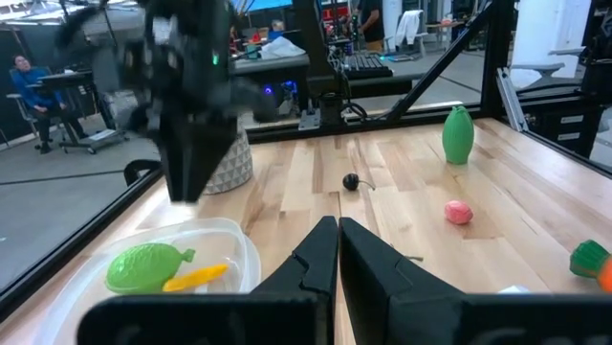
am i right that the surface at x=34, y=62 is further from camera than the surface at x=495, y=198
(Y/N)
Y
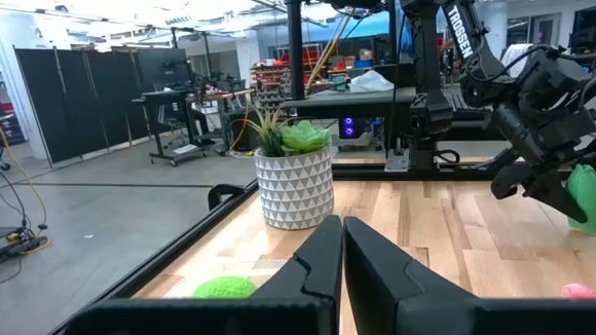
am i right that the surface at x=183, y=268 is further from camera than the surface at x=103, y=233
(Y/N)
N
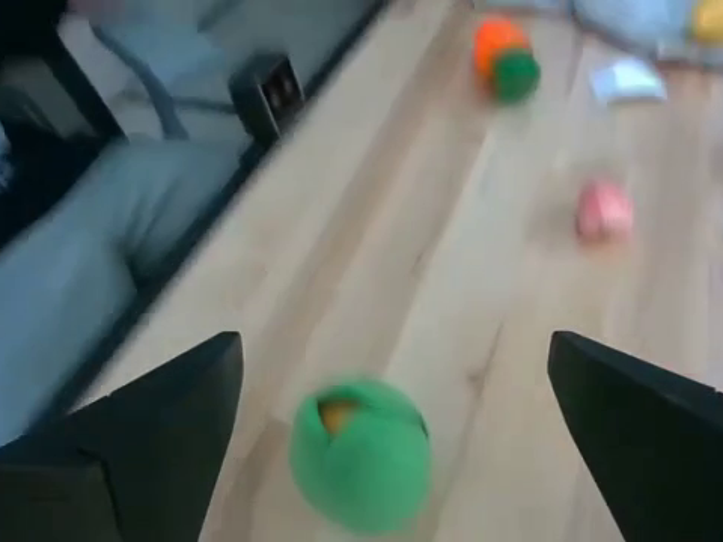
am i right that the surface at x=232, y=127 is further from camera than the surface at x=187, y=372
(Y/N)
Y
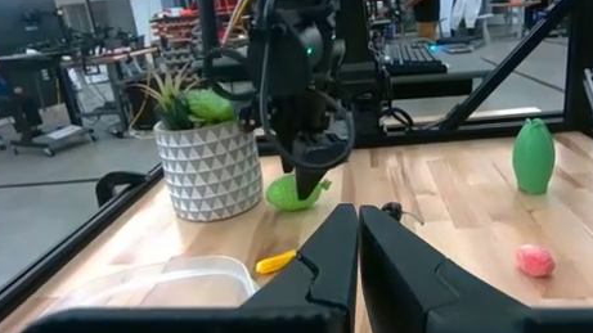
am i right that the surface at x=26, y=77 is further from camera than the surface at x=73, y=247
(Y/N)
Y
